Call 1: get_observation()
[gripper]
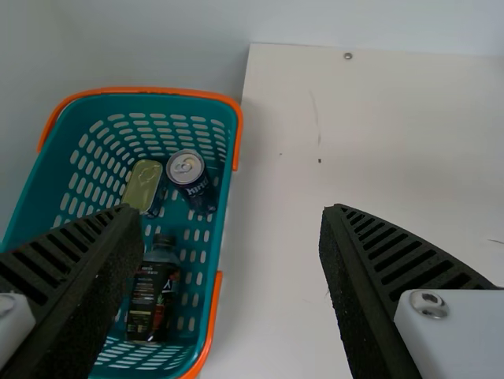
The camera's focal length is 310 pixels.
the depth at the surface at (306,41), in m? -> 0.532
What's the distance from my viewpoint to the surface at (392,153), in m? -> 0.451
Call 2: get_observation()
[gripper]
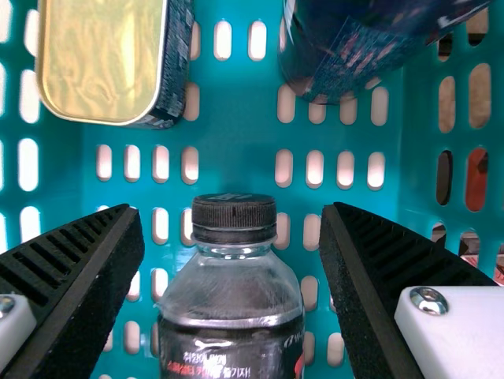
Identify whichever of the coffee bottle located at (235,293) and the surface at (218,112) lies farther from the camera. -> surface at (218,112)
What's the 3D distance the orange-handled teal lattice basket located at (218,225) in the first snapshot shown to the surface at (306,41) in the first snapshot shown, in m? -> 0.369
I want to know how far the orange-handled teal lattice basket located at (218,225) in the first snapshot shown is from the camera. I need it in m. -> 0.352
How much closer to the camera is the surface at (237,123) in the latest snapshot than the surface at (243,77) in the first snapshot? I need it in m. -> 0.439
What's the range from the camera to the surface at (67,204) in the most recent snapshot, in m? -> 0.180
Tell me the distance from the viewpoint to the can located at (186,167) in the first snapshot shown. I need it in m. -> 0.444
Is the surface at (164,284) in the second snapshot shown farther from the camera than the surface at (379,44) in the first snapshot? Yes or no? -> No.
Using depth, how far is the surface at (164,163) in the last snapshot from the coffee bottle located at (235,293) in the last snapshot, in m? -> 0.096
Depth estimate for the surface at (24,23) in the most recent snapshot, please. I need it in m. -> 0.150
